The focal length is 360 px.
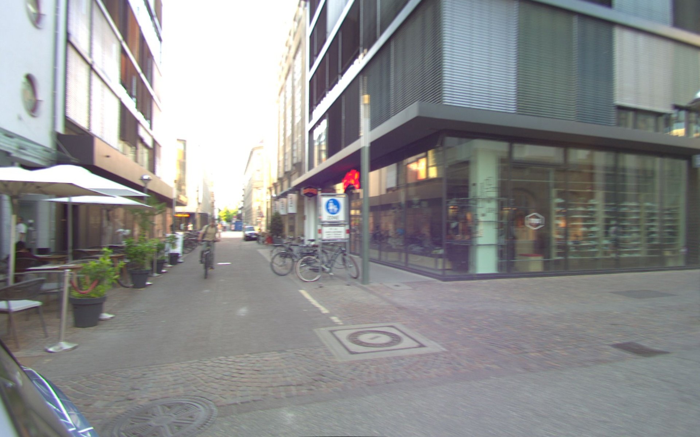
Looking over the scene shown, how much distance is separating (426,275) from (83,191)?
8.29m

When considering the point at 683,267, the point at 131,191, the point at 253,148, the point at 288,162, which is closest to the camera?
the point at 131,191

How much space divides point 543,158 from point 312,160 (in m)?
15.5

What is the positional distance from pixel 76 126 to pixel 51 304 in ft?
34.7

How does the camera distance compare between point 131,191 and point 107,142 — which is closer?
point 131,191

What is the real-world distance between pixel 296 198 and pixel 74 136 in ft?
48.2

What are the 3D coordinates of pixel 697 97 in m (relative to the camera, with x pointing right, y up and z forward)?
(5.72, 1.89, 5.89)

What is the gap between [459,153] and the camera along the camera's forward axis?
11.0 m

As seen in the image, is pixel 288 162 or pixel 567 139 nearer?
pixel 567 139

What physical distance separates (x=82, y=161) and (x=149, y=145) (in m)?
15.9

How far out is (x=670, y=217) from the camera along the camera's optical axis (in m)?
11.9

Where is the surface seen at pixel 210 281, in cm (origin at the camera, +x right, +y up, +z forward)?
(-374, -175, 1017)

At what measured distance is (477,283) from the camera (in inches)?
358

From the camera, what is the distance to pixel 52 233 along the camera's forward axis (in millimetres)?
12755

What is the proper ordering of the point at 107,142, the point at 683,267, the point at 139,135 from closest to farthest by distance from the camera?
the point at 683,267, the point at 107,142, the point at 139,135

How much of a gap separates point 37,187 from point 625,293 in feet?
39.0

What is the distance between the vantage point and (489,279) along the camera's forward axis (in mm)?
9497

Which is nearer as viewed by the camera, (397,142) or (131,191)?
(131,191)

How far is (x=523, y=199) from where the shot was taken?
18.7 meters

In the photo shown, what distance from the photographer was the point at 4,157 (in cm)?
1031

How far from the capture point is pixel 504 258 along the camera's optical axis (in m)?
10.6

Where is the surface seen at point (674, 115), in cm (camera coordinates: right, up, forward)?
(1068, 321, 1179)

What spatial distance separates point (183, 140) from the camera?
217 ft
